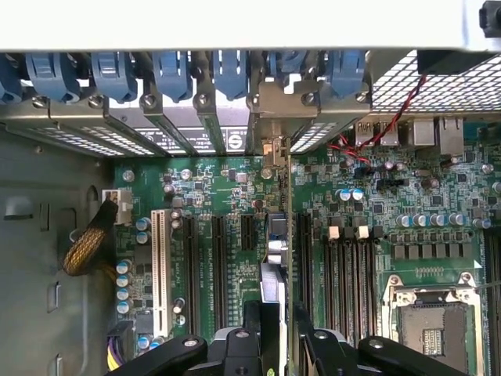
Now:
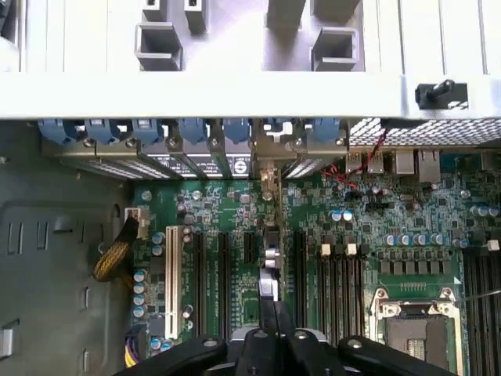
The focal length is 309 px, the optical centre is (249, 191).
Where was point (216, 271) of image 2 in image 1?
[210, 260]
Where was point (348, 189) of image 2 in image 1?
[358, 164]
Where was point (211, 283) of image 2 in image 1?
[205, 273]
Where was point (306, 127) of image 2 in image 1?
[319, 79]
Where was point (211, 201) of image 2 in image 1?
[203, 181]
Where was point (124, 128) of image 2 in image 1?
[86, 82]
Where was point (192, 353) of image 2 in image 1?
on the gripper
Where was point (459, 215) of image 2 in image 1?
[481, 192]
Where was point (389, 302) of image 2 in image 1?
[404, 290]
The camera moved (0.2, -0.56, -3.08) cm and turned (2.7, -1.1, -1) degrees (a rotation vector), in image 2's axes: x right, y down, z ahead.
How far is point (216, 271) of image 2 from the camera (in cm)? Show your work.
Match in image 1: (210, 260)
Lens distortion: small
With the camera's turn undone = (210, 260) rotated by (-2.7, 1.1, 1) degrees = (214, 275)
Shift in y = 275 - 271 = 4 px, too small to triangulate
Depth by eye ~ 25.2 cm
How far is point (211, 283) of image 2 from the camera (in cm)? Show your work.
Match in image 1: (205, 273)
Lens distortion: small
With the camera's turn undone = (205, 273) rotated by (-2.7, 1.1, 1) degrees = (209, 288)
Shift in y = 288 - 283 = 5 px, too small to triangulate
Depth by eye ~ 25.1 cm
